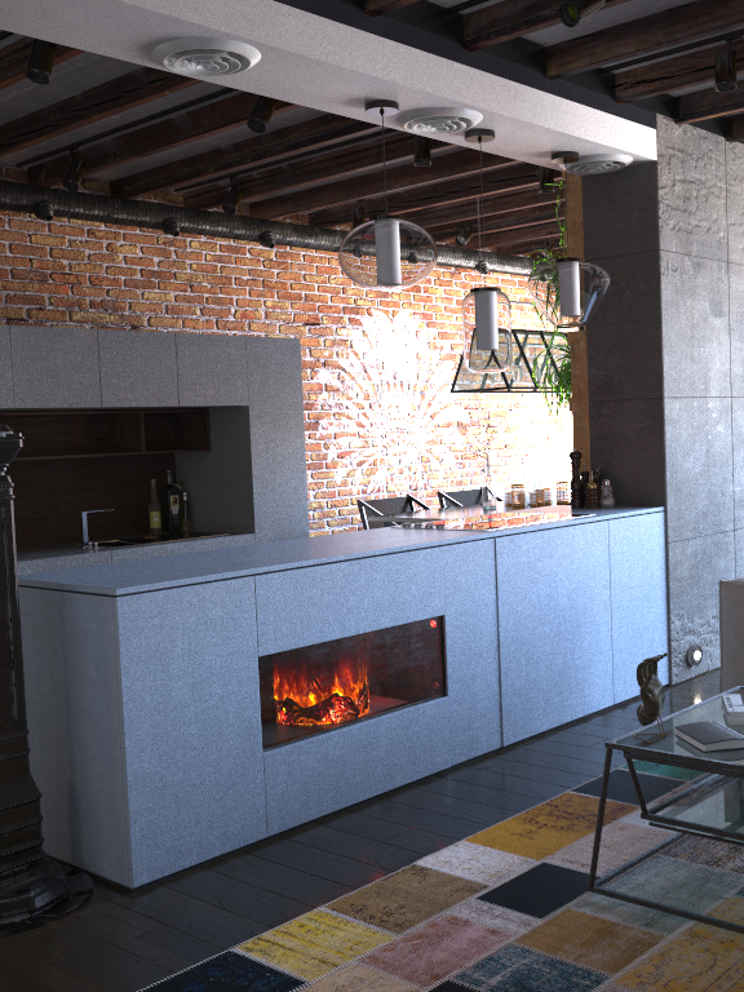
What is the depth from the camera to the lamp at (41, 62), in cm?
401.7
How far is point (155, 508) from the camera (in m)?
6.58
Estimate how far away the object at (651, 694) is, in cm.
297.2
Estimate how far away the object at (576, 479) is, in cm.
542.9
